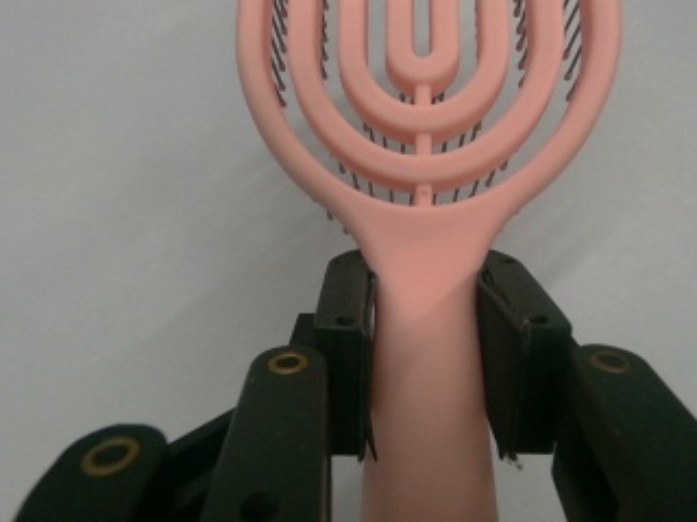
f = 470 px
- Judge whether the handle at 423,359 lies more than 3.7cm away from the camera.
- Yes
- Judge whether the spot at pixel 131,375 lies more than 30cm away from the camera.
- No
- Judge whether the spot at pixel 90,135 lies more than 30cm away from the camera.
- No
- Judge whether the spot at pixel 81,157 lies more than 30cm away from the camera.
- No
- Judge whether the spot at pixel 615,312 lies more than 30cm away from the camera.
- No
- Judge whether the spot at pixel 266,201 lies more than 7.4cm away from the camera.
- Yes
